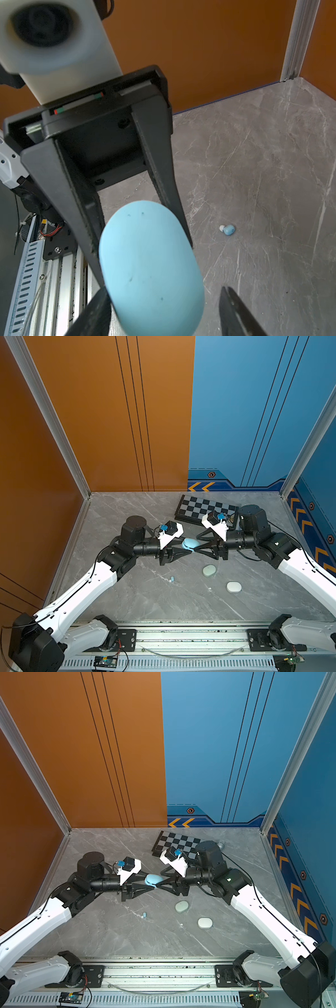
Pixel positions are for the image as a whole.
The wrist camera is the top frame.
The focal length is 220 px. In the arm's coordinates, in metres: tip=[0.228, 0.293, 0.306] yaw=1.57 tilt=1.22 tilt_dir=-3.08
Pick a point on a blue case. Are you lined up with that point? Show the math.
Blue case: pixel (150, 274)
Going straight down, the gripper lands at: (162, 297)
Error right in the picture ≈ -0.003 m
Error up in the picture ≈ 0.004 m
Picture right, in the arm's axes = (cos(yaw), sin(yaw)) = (cos(1.57), sin(1.57)) = (0.001, 1.000)
Picture up, in the arm's axes = (-sin(yaw), cos(yaw)) = (-1.000, 0.001)
Move = error right × picture right + error up × picture up = -0.003 × (0.001, 1.000) + 0.004 × (-1.000, 0.001) = (-0.004, -0.003) m
Goal = tip + move = (0.228, 0.293) + (-0.004, -0.003) = (0.224, 0.290) m
Distance to move = √((-0.004)² + (-0.003)²) = 0.005 m
Lined up (within 0.02 m)? 0.005 < 0.02, so yes
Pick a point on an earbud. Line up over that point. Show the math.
Earbud: pixel (228, 229)
Going straight down, the gripper lands at: (162, 297)
Error right in the picture ≈ 0.079 m
Error up in the picture ≈ 0.177 m
Picture right, in the arm's axes = (cos(yaw), sin(yaw)) = (cos(1.57), sin(1.57)) = (0.001, 1.000)
Picture up, in the arm's axes = (-sin(yaw), cos(yaw)) = (-1.000, 0.001)
Move = error right × picture right + error up × picture up = 0.079 × (0.001, 1.000) + 0.177 × (-1.000, 0.001) = (-0.177, 0.079) m
Goal = tip + move = (0.228, 0.293) + (-0.177, 0.079) = (0.051, 0.372) m
Distance to move = √((-0.177)² + 0.079²) = 0.194 m
Lined up before moving (within 0.02 m)? 0.194 ≥ 0.02, so no
